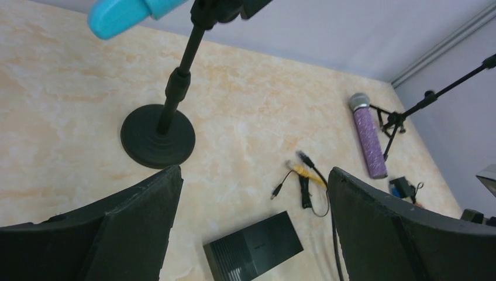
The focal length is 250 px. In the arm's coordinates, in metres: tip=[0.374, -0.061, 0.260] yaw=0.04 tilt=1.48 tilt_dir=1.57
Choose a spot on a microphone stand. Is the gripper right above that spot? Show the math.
Microphone stand: at (157, 131)
Where the gripper would land: (172, 250)
Gap right in the picture ≈ -0.055 m
Gap up in the picture ≈ 0.155 m
Picture right, in the arm's axes = (cos(yaw), sin(yaw)) = (cos(0.04), sin(0.04)) = (0.999, 0.040)
Picture up, in the arm's axes = (-sin(yaw), cos(yaw)) = (-0.040, 0.999)
Move = gap right × picture right + gap up × picture up = -0.055 × (0.999, 0.040) + 0.155 × (-0.040, 0.999) = (-0.061, 0.153) m
Goal = tip + move = (0.374, -0.061) + (-0.061, 0.153) = (0.313, 0.092) m
Distance to move = √((-0.061)² + 0.153²) = 0.165 m
Lined up (within 0.02 m)? 0.165 ≥ 0.02, so no
